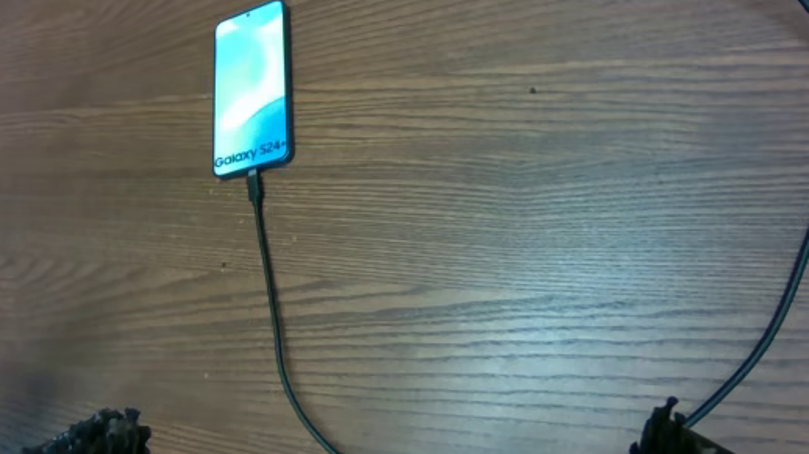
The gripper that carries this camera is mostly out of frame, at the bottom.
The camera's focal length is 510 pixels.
Q1. would 8 in of forward travel leave the gripper short of the phone @ <253, 139>
Yes or no?
A1. yes

Q2. What's the lateral misalignment of the phone @ <253, 139> relative to the jaws (inches)? Roughly is fine.
A2. left 5 in

